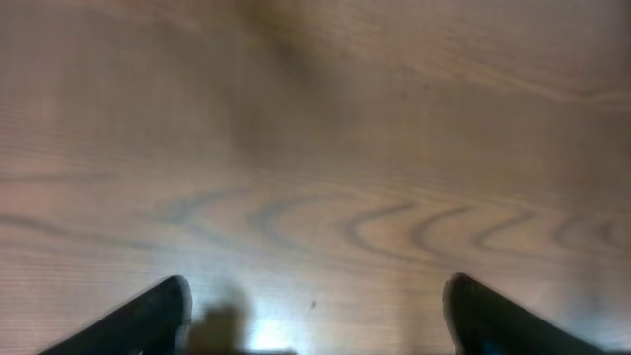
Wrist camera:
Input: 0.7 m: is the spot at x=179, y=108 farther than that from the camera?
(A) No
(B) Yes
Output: A
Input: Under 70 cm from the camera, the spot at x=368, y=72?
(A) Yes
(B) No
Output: A
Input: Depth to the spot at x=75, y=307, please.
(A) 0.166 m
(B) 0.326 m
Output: B
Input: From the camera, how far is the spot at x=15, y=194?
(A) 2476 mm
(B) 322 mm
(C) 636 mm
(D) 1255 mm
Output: B
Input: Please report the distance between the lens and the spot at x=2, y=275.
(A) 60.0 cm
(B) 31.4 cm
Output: B
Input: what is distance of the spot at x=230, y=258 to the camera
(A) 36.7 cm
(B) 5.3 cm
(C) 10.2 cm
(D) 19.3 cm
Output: A
